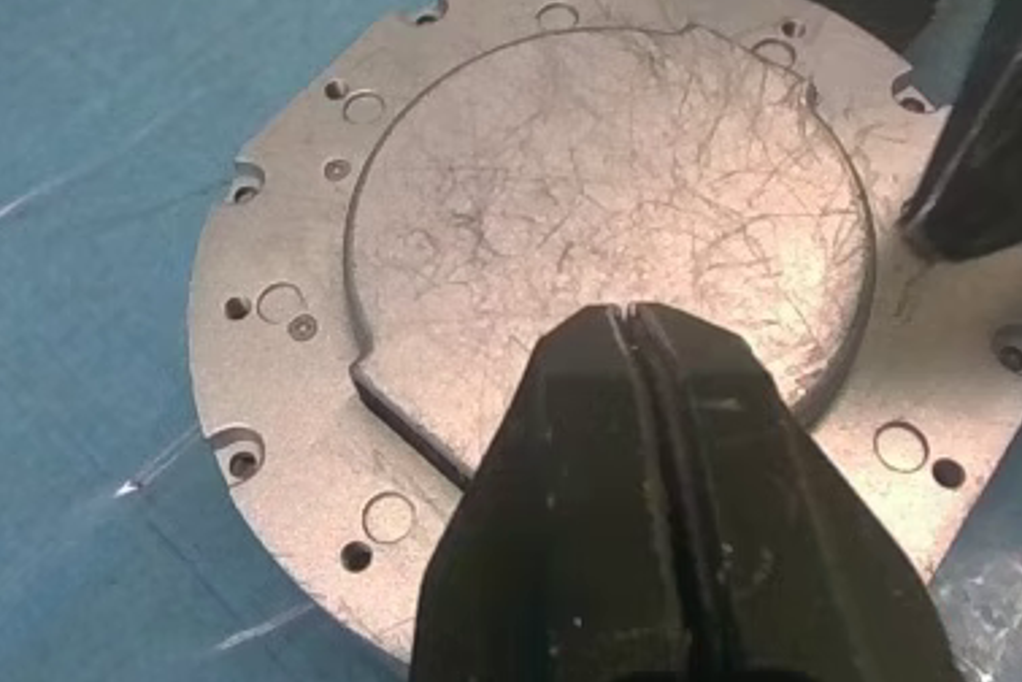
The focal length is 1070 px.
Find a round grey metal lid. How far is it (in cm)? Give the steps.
Position in the image: (566, 136)
Endpoints: (192, 355), (902, 241)
Size in pixels = √((902 - 192)² + (355 - 241)²) = 719 px
Physical size ≈ 8.0 cm
Depth = focal length · physical size / size in pixels = 1070 · 8.0 / 719 = 11.9 cm
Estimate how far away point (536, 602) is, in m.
0.060
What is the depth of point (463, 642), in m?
0.061
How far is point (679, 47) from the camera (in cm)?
13.5
